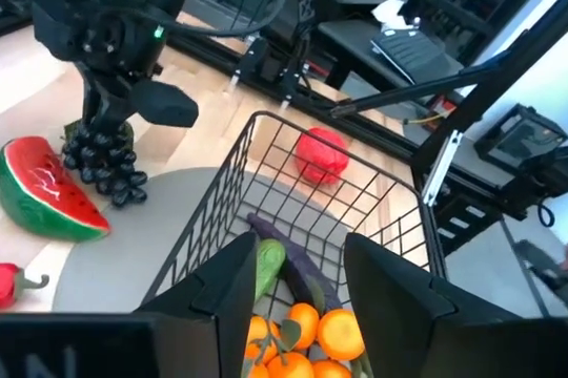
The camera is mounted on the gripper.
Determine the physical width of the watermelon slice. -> 66 mm
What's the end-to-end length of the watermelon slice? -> 116 mm
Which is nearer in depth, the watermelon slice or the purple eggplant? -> the watermelon slice
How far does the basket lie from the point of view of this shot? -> 508 mm
